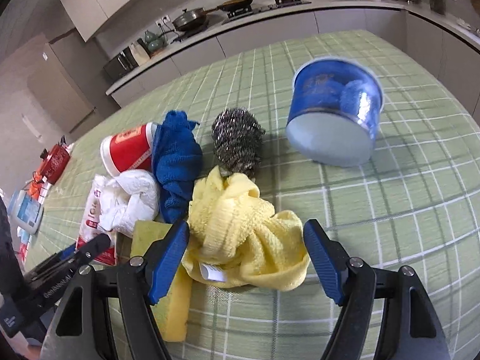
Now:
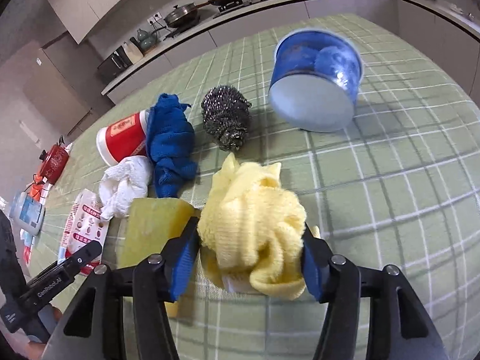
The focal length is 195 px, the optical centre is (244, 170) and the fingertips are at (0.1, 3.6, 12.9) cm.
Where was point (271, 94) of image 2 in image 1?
[289, 126]
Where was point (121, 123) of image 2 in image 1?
[127, 132]
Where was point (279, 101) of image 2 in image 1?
[296, 133]
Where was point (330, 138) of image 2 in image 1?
[345, 173]
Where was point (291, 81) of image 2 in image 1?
[313, 117]
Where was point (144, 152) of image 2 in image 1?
[149, 168]
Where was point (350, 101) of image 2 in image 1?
[370, 141]
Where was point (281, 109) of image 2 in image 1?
[296, 141]
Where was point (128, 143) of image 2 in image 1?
[132, 155]
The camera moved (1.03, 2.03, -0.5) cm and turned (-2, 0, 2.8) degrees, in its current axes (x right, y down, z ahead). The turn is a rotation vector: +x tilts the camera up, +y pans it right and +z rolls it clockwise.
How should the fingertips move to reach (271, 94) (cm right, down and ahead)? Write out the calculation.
In image 1: (289, 126)
Lens distortion: too large to triangulate
Depth ~ 14.2 cm
Right of the camera ~ 2.1 cm
Down from the camera ~ -5.9 cm
From the fingertips = (right, down, depth) - fingertips = (2.1, -5.9, 14.2) - (0.1, 3.6, 12.9) = (2.0, -9.5, 1.3) cm
Between the fingers? no
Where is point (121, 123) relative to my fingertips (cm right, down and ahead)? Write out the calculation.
In image 1: (127, 132)
Lens distortion: too large to triangulate
Depth ~ 21.4 cm
Right of the camera ~ -16.1 cm
Down from the camera ~ -6.1 cm
From the fingertips = (right, down, depth) - fingertips = (-16.1, -6.1, 21.4) - (0.1, 3.6, 12.9) = (-16.2, -9.7, 8.5) cm
Between the fingers? no
